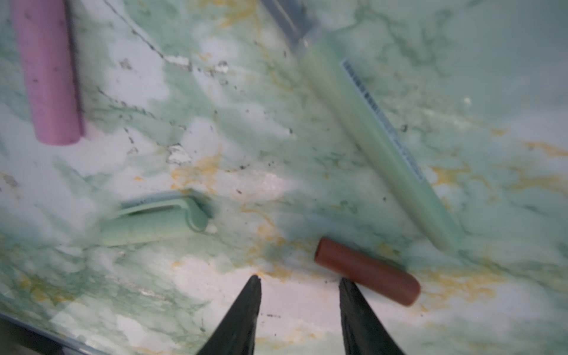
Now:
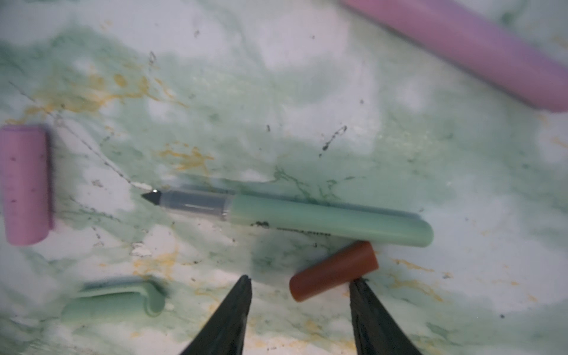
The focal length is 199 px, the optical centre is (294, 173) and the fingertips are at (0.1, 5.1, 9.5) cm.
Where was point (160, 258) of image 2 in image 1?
[201, 164]
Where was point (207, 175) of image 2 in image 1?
[259, 30]
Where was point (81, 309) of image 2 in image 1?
[118, 225]
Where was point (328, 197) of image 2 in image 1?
[434, 44]
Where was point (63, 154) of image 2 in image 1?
[85, 26]
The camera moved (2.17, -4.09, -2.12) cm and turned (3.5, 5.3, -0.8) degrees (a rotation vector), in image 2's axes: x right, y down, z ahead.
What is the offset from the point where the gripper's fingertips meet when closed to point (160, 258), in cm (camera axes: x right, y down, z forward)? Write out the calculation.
In image 1: (201, 164)
Lens distortion: small
Without the rotation = (201, 164) rotated by (-3.5, -5.3, 0.8) degrees = (178, 175)
Parallax in y = 175 - 258 = -83 px
Pixels from centre = 175 - 173 = 2 px
Depth = (focal length * move down - pixels from centre * move ahead) / parallax = (199 * (-4.09) - 2 * (-2.12)) / (-83) = (-813.91 - (-4.24)) / (-83) = -809.67 / (-83) = 9.8 cm
Right of the camera ~ -6.7 cm
Down from the camera ~ 3.9 cm
From the fingertips = (right, down, depth) - fingertips = (-6.7, 3.9, 9.8) - (0.1, 5.1, 9.5) = (-6.8, -1.2, 0.3) cm
Is that point where the fingertips would close? no
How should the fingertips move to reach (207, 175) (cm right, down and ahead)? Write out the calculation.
In image 1: (259, 30)
Lens distortion: small
Without the rotation = (259, 30) rotated by (-3.5, -5.3, 0.8) degrees = (243, 45)
Parallax in y = 45 - 175 = -130 px
Pixels from centre = 45 - 173 = -128 px
Depth = (focal length * move down - pixels from centre * move ahead) / parallax = (199 * (-4.09) - (-128) * (-2.12)) / (-130) = (-813.91 - 271.36) / (-130) = -1085.27 / (-130) = 8.3 cm
Right of the camera = (x - centre x) * depth / focal length = (207 - 294) * 8.3 / 199 = -3.6 cm
Down from the camera = (y - centre y) * depth / focal length = (175 - 173) * 8.3 / 199 = 0.1 cm
From the fingertips = (right, down, depth) - fingertips = (-3.6, 0.1, 8.3) - (0.1, 5.1, 9.5) = (-3.7, -5.0, -1.2) cm
Is that point where the fingertips would close? no
